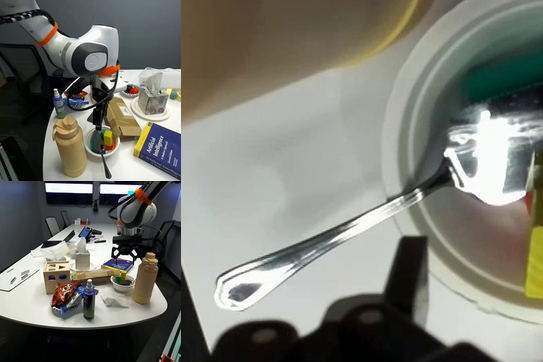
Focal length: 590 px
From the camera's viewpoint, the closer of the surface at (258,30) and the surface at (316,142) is the surface at (258,30).
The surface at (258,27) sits 12.6 centimetres from the camera.
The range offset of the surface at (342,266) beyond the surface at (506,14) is 12.1 centimetres.
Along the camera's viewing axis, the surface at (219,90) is 12.8 centimetres out.
